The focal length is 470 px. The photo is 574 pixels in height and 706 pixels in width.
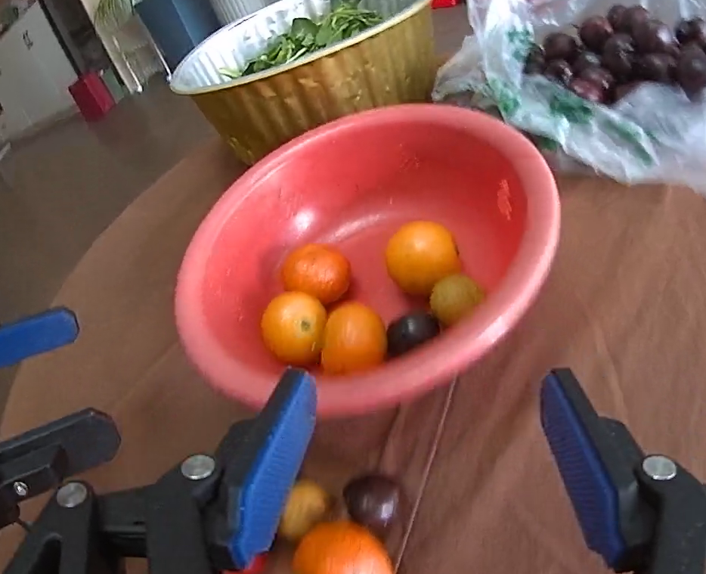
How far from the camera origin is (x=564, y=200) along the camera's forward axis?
10.08 inches

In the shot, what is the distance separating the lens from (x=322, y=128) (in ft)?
0.930

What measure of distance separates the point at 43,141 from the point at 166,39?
5.607 feet

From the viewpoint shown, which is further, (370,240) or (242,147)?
(242,147)

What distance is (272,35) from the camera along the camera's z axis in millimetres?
449

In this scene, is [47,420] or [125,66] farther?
[125,66]

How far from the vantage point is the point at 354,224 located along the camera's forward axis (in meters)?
0.295

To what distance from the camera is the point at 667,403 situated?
0.163 metres

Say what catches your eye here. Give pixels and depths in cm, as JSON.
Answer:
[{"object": "orange", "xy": [343, 571], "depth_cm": 14.1}, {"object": "red bowl", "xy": [349, 159], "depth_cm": 28.7}]

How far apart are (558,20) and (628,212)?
0.162m

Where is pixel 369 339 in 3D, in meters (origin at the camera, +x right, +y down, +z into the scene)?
(0.007, 0.024, 0.206)

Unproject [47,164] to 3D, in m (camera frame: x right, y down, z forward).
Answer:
(-2.063, -0.749, 2.507)

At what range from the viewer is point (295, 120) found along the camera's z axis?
1.032 feet

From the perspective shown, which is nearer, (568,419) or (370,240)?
(568,419)

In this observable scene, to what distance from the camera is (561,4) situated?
26.3cm

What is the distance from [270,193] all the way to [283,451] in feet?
0.702

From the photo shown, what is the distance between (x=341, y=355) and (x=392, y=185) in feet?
0.424

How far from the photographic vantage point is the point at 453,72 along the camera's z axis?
0.306m
